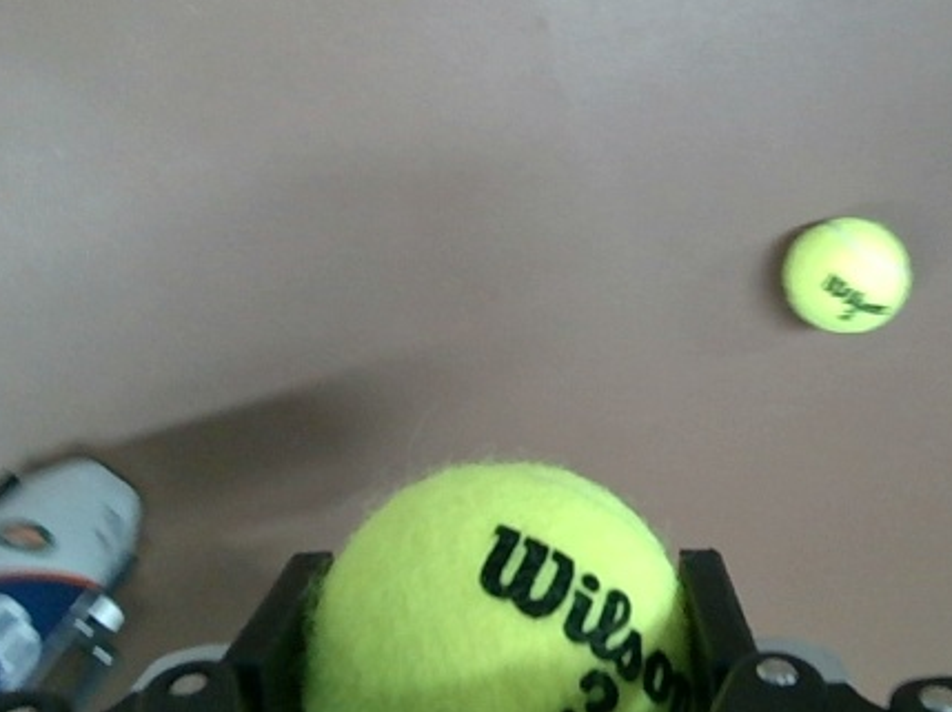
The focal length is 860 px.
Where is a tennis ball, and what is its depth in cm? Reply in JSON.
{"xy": [495, 626], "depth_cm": 11.6}
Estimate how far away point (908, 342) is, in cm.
55.3
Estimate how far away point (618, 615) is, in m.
0.122
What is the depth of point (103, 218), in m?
0.495
